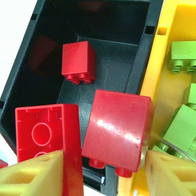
**Question:** Operator check: the black bin near <19, 89> left or right of TCP?
a: left
b: right
**Answer:** a

**Question:** Say the move that gets the fingers lined up with the yellow bin near <181, 16>.
a: right by 2.4 inches and down by 2.8 inches
b: left by 2.4 inches and up by 2.8 inches
c: right by 2.4 inches and up by 2.8 inches
d: left by 2.4 inches and down by 2.8 inches
**Answer:** c

**Question:** Along the gripper's forward direction, how far do the fingertips have left to the black bin near <19, 89>?
a: 5.7 inches
b: 3.1 inches
**Answer:** b

**Question:** Checking: how far is the yellow bin near <181, 16> from my camera right now?
a: 5.3 inches
b: 28.2 inches
c: 16.1 inches
d: 9.2 inches
**Answer:** a

